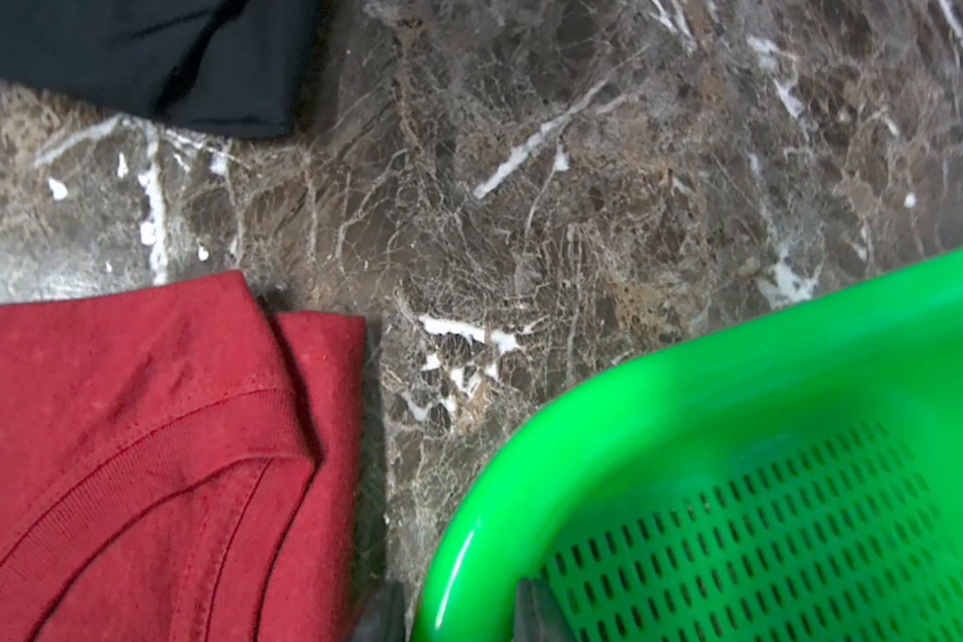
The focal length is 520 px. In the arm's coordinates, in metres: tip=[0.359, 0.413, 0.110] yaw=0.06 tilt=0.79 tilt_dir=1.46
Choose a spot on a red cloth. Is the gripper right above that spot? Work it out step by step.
Red cloth: pixel (32, 503)
Where the gripper would land: (450, 588)
Gap right in the image ≈ -0.112 m
Gap up in the image ≈ 0.009 m
Image right, in the arm's axes = (cos(yaw), sin(yaw)) = (cos(0.06), sin(0.06)) = (0.998, 0.060)
Image up, in the arm's axes = (-sin(yaw), cos(yaw)) = (-0.060, 0.998)
Move = gap right * image right + gap up * image up = -0.112 * (0.998, 0.060) + 0.009 * (-0.060, 0.998) = (-0.112, 0.002) m
New position = tip + move = (0.359, 0.413) + (-0.112, 0.002) = (0.247, 0.415) m
Length of the move = sqrt((-0.112)^2 + 0.002^2) = 0.112 m
Lined up (within 0.02 m)? 0.112 >= 0.02, so no
